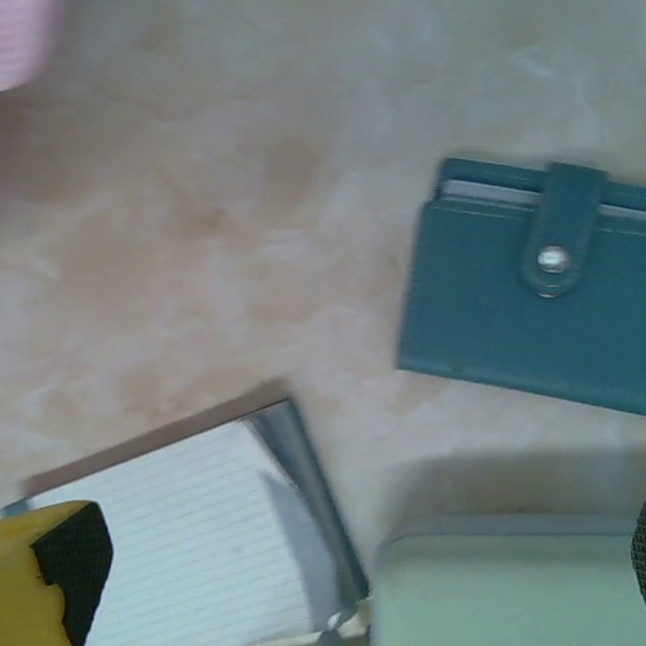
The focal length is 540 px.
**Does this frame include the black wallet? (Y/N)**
N

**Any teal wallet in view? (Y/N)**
Y

